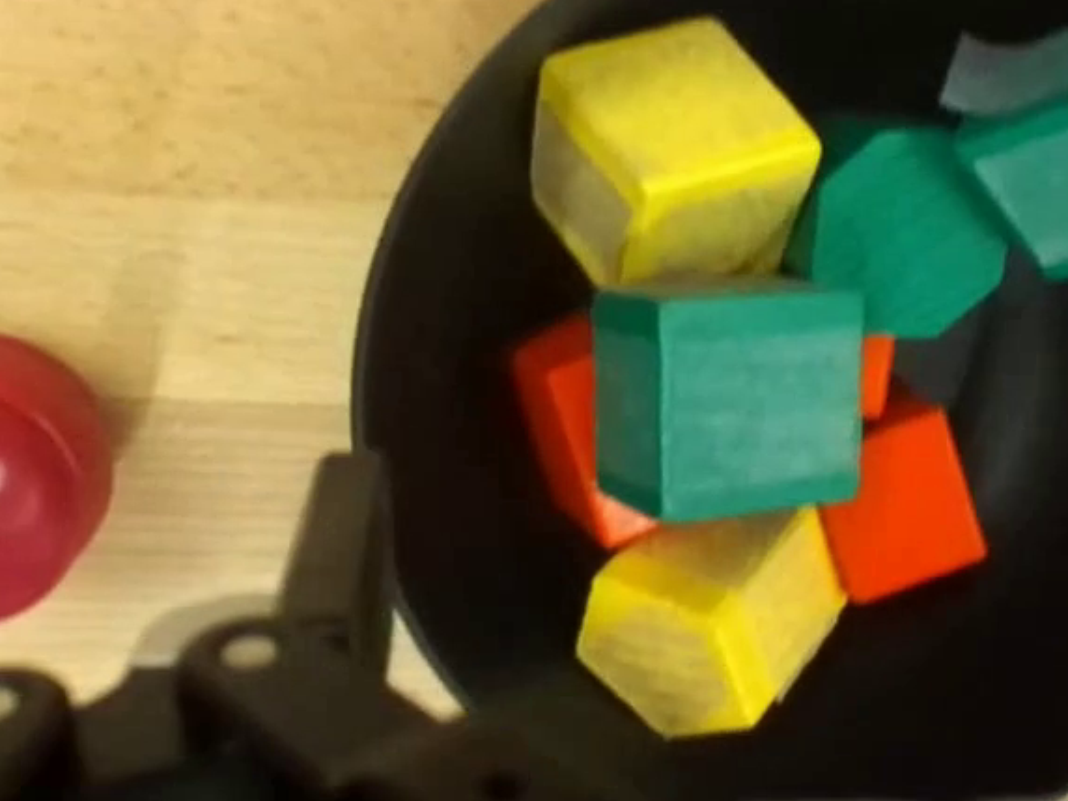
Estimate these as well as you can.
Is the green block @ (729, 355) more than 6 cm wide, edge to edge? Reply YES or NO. NO
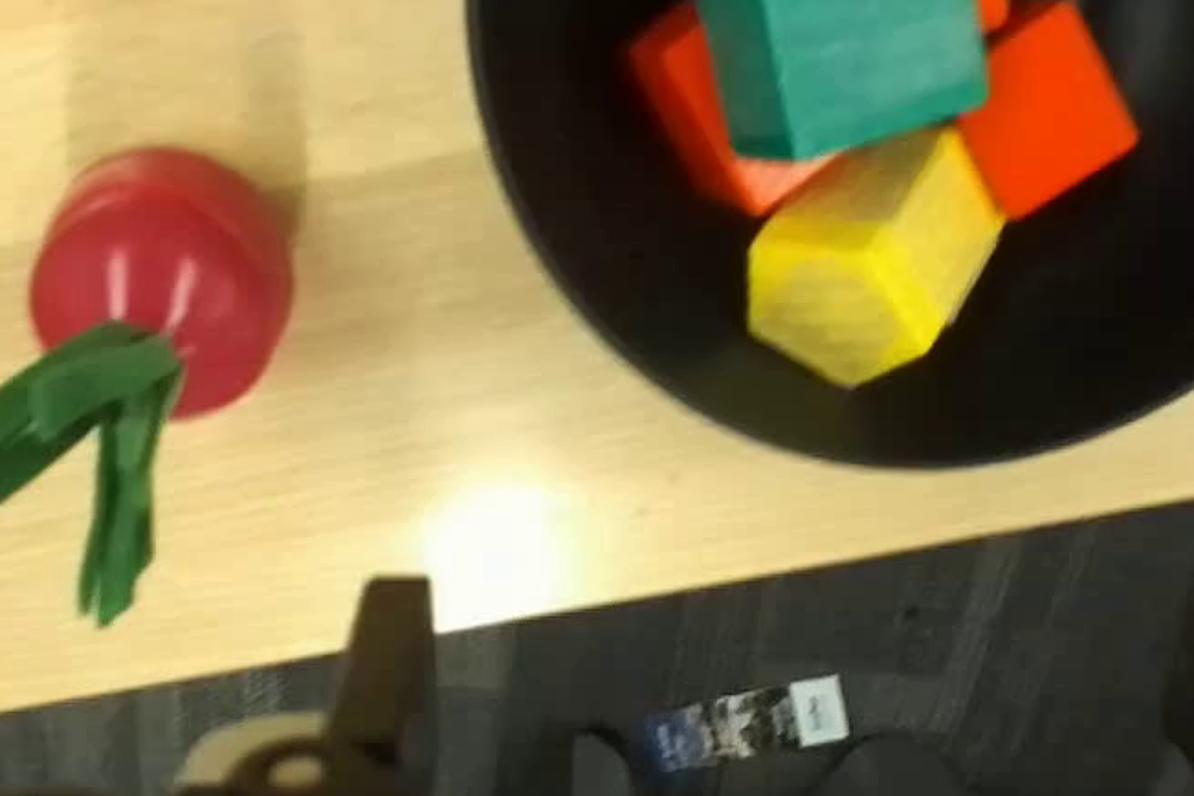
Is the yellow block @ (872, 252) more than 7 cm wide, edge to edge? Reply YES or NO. NO
